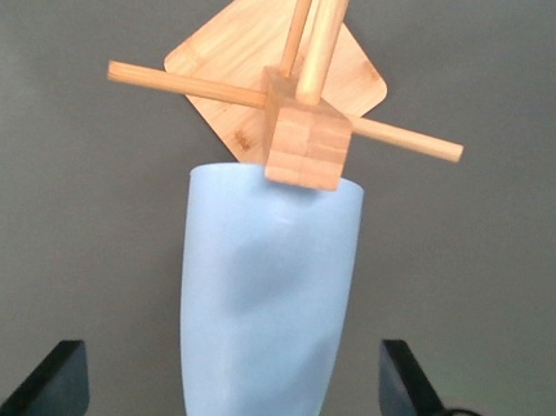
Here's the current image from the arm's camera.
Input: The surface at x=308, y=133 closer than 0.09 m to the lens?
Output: no
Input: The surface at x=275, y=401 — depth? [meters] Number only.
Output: 0.197
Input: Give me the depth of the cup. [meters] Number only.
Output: 0.190
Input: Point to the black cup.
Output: no black cup in this image
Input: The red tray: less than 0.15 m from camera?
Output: not visible
